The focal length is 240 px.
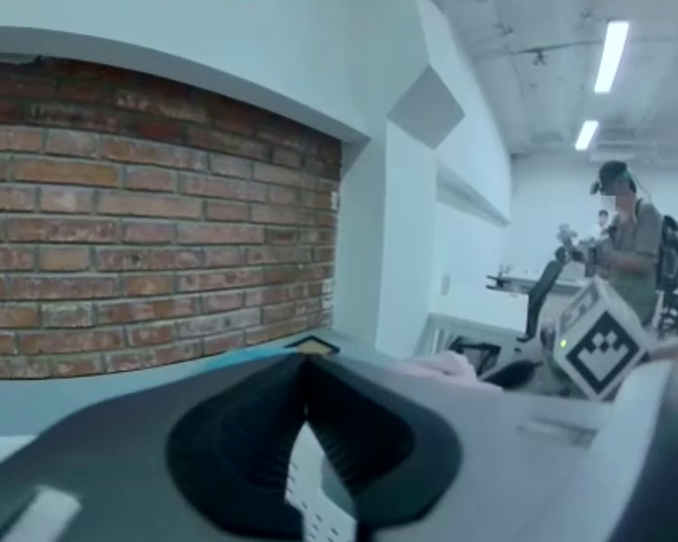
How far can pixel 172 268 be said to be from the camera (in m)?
0.47

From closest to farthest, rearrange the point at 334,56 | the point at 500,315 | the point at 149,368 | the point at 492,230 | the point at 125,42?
1. the point at 125,42
2. the point at 149,368
3. the point at 334,56
4. the point at 500,315
5. the point at 492,230

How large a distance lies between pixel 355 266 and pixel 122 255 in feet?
2.22

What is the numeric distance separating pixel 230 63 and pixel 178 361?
2.325 feet

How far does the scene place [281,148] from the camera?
24.98 inches

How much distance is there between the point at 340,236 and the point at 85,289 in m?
0.76

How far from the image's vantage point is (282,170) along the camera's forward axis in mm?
654

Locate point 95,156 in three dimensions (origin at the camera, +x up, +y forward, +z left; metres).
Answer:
(0.218, 0.300, 0.483)

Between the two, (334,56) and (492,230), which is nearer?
(334,56)

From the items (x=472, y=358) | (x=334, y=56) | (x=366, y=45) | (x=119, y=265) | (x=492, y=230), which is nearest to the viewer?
(x=119, y=265)

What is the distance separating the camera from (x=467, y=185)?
1.60 meters

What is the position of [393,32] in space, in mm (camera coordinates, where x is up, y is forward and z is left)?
(788, 590, -221)

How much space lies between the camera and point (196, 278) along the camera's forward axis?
521 millimetres

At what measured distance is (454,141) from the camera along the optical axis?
4.322ft

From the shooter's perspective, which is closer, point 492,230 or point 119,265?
point 119,265

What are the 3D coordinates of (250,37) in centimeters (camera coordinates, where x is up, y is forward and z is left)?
(51.9, 36.6, 17.9)

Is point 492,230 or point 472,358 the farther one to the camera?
point 492,230

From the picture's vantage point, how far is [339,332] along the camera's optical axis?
2.861 ft

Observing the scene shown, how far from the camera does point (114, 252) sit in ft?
1.22

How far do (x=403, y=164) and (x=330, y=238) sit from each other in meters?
0.36

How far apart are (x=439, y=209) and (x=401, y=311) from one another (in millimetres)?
926

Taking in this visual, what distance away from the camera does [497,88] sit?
2.34 metres

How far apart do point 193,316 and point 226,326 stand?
3.95 inches
